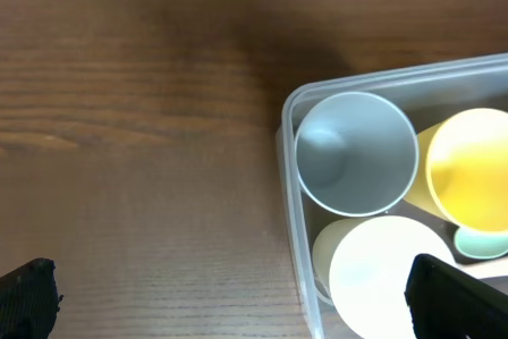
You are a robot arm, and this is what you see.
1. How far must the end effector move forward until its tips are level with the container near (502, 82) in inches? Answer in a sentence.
For the fingertips to be even with the container, the arm must advance 7.0 inches.
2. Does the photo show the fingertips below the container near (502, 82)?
Yes.
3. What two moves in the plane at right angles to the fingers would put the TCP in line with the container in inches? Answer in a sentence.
For a straight-on approach to the container, shift the end effector 7.6 inches right and 0.0 inches up.
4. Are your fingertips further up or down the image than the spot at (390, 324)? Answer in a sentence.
In the image, the fingertips appear further up.
